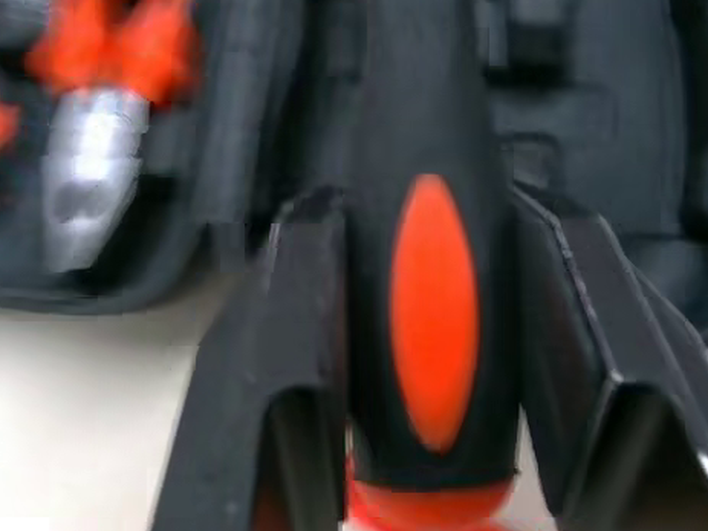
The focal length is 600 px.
Of the spot at pixel 627,132 and the spot at pixel 320,218, the shallower in depth is the spot at pixel 320,218.
The vector from the spot at pixel 251,279 to the screwdriver at pixel 430,293 has a length of 2.1 cm.
The spot at pixel 435,166 sits 7.7 cm from the camera.
